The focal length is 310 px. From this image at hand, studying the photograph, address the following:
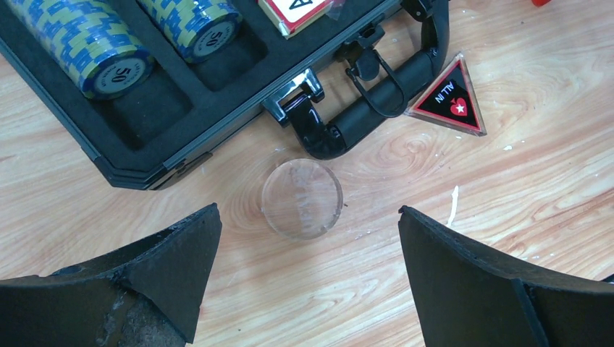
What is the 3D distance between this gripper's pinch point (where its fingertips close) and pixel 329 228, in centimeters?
8.3

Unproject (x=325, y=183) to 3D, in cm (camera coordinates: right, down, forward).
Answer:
(0.9, 0.5, 22.7)

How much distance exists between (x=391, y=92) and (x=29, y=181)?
0.244m

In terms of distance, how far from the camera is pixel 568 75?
0.898ft

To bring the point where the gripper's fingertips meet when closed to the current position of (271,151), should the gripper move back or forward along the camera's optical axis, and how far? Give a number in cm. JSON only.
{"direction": "forward", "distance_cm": 7.6}

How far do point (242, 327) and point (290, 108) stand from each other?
0.500 ft

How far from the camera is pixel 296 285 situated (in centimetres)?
22.3

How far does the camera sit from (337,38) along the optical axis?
0.182 m

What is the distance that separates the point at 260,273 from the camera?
0.219 m

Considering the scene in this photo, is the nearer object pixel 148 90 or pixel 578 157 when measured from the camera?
pixel 148 90

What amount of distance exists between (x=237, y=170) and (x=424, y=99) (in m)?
0.151

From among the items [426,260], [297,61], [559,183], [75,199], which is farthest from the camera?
[559,183]

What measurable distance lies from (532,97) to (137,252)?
0.311 m

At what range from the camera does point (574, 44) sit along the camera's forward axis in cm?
27.6

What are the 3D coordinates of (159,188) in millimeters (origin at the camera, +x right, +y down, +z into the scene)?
(-92, 7, 188)

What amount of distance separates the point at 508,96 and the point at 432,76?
0.082m

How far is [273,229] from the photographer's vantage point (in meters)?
0.222

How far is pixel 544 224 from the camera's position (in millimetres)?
262

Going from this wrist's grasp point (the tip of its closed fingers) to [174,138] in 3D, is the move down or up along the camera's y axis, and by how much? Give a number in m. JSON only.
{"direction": "up", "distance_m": 0.038}

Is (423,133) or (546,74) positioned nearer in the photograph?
(423,133)

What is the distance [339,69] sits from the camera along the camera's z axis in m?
0.235

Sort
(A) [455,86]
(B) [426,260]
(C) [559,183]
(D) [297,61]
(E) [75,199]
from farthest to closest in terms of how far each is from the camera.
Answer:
(C) [559,183] > (A) [455,86] > (E) [75,199] > (D) [297,61] > (B) [426,260]

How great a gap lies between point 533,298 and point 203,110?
160mm

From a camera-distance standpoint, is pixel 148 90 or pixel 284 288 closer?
pixel 148 90

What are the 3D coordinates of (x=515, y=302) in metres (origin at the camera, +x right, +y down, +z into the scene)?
(0.043, 0.027, 0.066)

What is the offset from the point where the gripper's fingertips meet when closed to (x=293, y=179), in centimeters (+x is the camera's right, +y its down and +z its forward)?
(-1.2, -1.5, 7.4)

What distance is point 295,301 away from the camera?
223 mm
